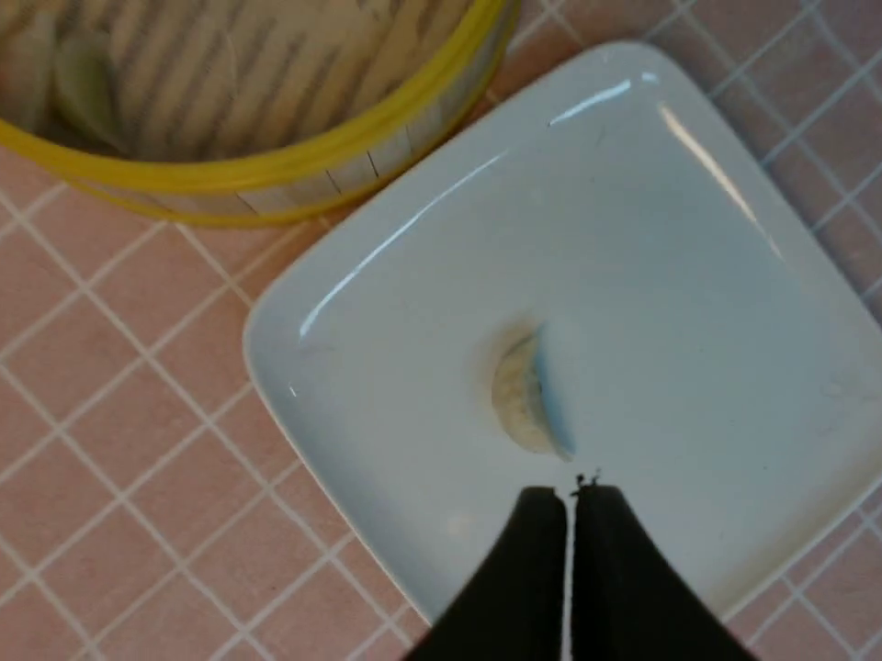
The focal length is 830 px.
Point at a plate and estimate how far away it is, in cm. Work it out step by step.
Location: (593, 223)
Edge pixels: (420, 165), (746, 600)
Span in the image = sqrt((746 - 420)^2 + (600 - 165)^2) = 544 px
Actual span: about 23.8 cm
Depth = focal length * actual span / span in the image = 830 * 23.8 / 544 = 36.3 cm
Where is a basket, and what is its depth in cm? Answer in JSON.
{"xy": [275, 186], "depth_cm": 31.5}
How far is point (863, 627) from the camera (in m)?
0.39
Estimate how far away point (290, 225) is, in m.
0.37
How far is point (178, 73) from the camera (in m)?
0.34
